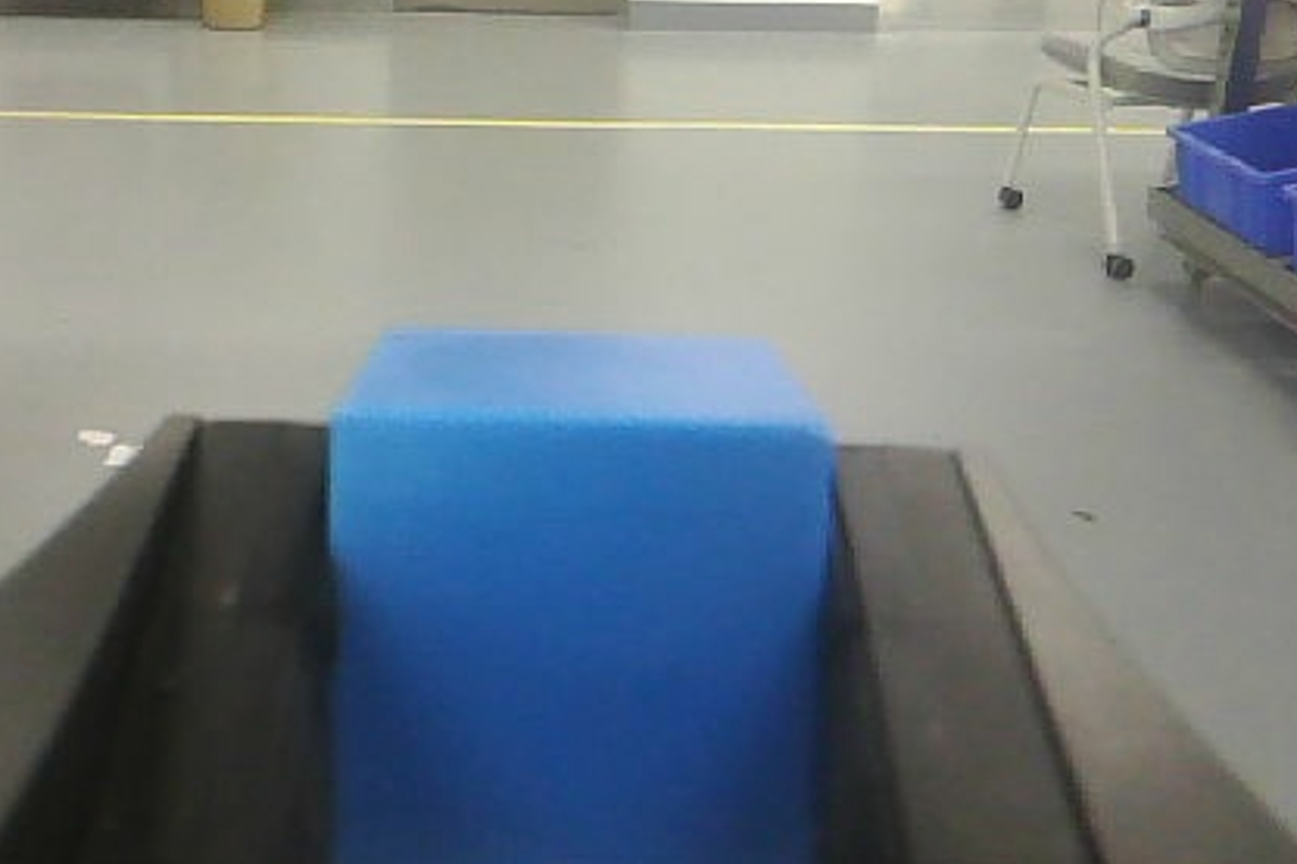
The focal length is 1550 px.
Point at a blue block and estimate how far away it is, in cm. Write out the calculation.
Position in the image: (584, 628)
Opposite edges: (338, 609), (818, 620)
Apparent size = √((818 − 338)² + (620 − 609)²) = 480 px
Physical size ≈ 3.1 cm
Distance = focal length × physical size / apparent size = 1550 × 3.1 / 480 = 10.0 cm
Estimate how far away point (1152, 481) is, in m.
2.257
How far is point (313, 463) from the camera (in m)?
0.102
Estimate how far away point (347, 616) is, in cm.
9.9
